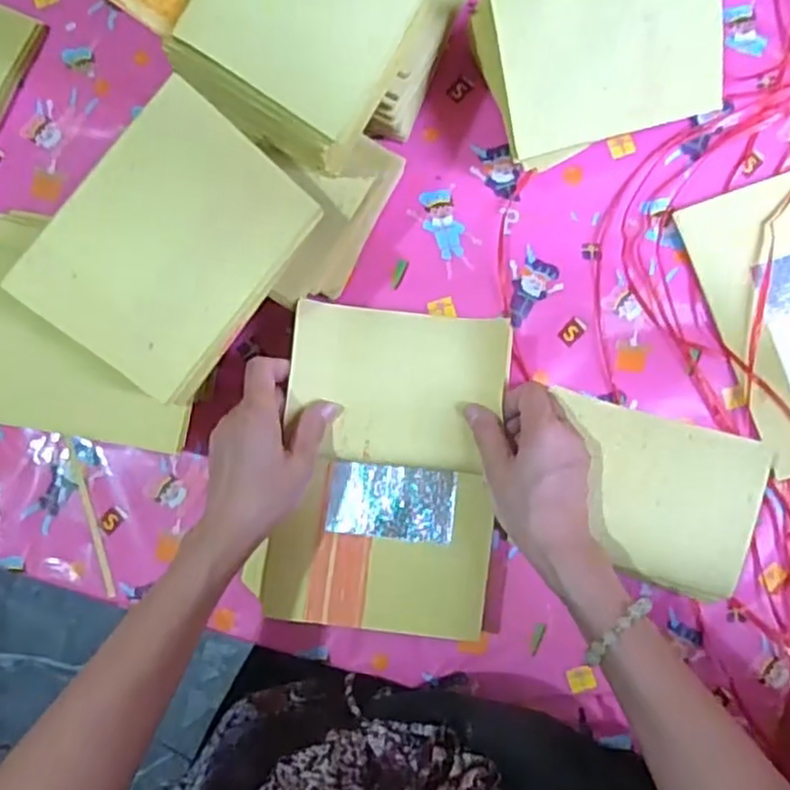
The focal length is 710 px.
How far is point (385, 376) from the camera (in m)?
0.515
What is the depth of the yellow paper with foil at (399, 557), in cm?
52.5
